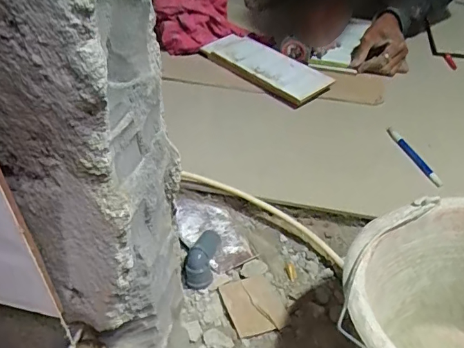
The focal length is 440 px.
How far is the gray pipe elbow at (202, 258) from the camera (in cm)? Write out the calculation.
Opposite edges: (208, 229), (196, 290)
Actual size across the view: about 7.8 cm
Size in pixels = sqrt((208 - 196)^2 + (290 - 229)^2) = 62 px
Depth = focal length * actual size / size in pixels = 440 * 7.8 / 62 = 55.4 cm
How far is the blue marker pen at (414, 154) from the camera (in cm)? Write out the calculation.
Opposite edges: (388, 127), (441, 186)
Actual size across the view: about 12.4 cm
Size in pixels = sqrt((441 - 388)^2 + (186 - 127)^2) = 79 px
Depth = focal length * actual size / size in pixels = 440 * 12.4 / 79 = 69.1 cm
